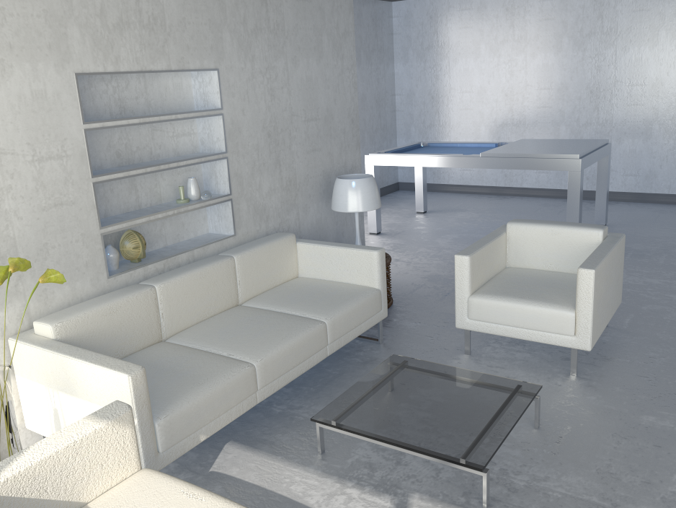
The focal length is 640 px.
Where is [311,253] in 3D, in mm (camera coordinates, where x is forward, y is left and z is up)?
(4017, 165, 2)

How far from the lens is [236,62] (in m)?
3.78

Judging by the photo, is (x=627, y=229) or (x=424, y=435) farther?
(x=627, y=229)

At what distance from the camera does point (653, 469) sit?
2557mm

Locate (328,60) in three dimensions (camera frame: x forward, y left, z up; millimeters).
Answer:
(4549, 64, 1380)

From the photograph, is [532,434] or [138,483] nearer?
[138,483]

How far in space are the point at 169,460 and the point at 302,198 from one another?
7.57 ft

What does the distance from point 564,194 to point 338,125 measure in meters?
4.11

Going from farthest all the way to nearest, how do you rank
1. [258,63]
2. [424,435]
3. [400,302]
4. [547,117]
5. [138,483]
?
[547,117] > [400,302] > [258,63] > [424,435] > [138,483]

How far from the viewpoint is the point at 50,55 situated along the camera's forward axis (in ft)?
9.24

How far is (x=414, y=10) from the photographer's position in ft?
27.0

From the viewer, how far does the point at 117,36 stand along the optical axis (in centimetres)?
309

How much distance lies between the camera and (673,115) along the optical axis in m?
6.91

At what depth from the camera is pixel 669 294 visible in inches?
175

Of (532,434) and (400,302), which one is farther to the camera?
(400,302)

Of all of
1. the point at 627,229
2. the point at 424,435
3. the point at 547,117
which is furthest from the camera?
the point at 547,117

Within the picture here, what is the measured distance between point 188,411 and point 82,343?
24.9 inches

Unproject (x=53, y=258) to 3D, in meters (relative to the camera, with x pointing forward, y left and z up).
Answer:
(2.93, 1.30, -0.02)

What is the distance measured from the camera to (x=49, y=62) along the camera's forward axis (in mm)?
2813

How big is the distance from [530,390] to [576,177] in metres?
2.98

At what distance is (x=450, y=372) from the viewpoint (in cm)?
306

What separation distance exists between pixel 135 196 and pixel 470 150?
3942 millimetres

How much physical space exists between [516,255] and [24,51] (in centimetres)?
288
